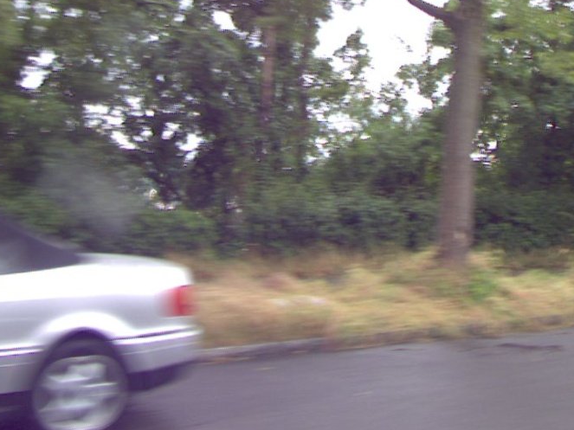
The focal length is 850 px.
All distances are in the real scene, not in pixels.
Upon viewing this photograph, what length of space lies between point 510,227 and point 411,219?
2307 millimetres

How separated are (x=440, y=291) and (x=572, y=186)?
10340 mm

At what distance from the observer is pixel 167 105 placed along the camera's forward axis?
17367mm

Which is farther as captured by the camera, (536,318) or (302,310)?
(536,318)

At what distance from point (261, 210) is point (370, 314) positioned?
4.85 m

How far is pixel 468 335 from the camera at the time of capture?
29.6 ft

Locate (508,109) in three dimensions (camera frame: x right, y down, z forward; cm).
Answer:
(420, -194, 1644)

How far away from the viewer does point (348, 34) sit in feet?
68.5

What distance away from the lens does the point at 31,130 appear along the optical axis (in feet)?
38.4

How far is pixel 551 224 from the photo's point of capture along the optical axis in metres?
16.6

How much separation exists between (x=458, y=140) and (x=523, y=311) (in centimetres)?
206

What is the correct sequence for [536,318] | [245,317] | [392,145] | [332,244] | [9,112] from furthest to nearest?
[392,145] → [332,244] → [9,112] → [536,318] → [245,317]

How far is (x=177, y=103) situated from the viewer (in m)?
17.5

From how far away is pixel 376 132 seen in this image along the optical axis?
1480 centimetres

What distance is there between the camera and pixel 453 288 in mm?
9608

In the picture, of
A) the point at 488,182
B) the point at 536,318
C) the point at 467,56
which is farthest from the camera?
the point at 488,182

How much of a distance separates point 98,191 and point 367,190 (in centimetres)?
469

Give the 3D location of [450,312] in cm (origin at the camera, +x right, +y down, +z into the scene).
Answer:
(169, 98, 908)

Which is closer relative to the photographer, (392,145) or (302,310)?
(302,310)

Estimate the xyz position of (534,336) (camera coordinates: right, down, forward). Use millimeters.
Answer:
(2595, 1214, 9245)

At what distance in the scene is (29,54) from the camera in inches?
478

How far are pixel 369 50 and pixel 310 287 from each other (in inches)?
493

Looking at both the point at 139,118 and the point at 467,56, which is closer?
the point at 467,56
